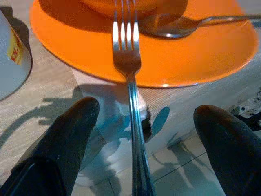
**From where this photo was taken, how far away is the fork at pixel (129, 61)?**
Depth: 15 cm.

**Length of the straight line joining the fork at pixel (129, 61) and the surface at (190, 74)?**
Straight line: 6 cm.

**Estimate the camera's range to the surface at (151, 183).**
Approximately 7 cm.

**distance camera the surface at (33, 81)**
I'd estimate 15 cm.

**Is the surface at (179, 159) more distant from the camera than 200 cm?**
No

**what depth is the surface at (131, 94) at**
Roughly 13 cm from the viewpoint.

